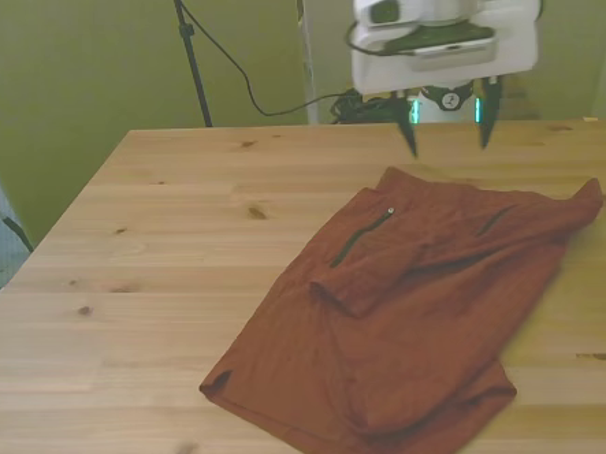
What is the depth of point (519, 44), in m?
0.56
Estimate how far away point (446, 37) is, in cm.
56.1
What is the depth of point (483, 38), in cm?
56.2
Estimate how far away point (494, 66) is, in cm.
57.7
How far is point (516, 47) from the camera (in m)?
0.57
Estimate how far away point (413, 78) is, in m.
0.58
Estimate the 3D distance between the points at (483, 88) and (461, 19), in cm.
8.9
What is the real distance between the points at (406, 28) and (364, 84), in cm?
7.8
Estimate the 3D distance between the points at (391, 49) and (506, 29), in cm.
12.1
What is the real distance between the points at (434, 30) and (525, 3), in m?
0.10
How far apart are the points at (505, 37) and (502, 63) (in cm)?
2.8
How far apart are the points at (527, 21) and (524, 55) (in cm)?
3.7
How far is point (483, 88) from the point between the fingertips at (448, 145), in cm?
8.7
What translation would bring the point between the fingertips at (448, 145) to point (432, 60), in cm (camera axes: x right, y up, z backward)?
-2.8, 8.7, 7.9
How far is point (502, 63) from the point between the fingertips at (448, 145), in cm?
12.2
